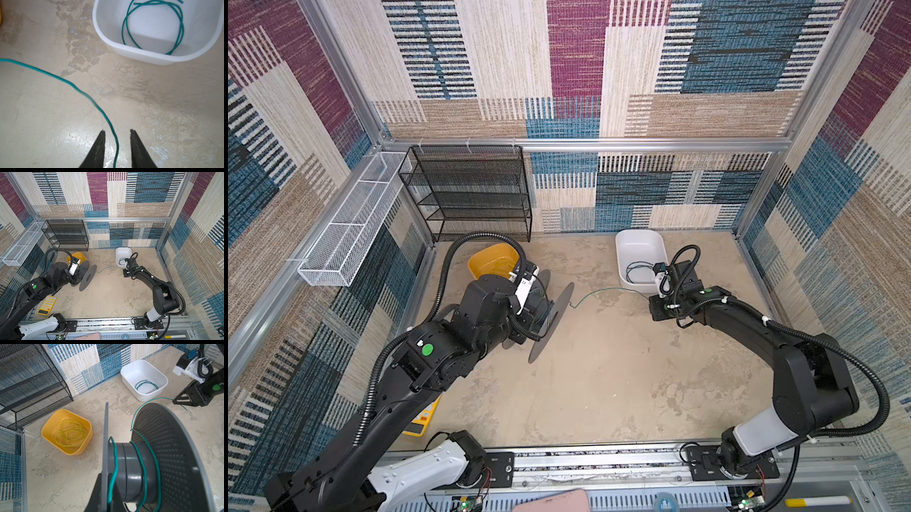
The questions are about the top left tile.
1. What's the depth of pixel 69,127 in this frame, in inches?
7.9 inches or so.
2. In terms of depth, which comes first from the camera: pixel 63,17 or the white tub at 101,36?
The white tub at 101,36, it seems.
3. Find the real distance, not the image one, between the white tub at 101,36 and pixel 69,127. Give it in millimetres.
About 176 millimetres, straight-line.
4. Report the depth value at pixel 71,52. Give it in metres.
Estimated at 0.214 metres.
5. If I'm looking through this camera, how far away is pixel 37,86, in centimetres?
The camera is 22.5 centimetres from pixel 37,86.
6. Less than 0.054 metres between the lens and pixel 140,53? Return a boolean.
false
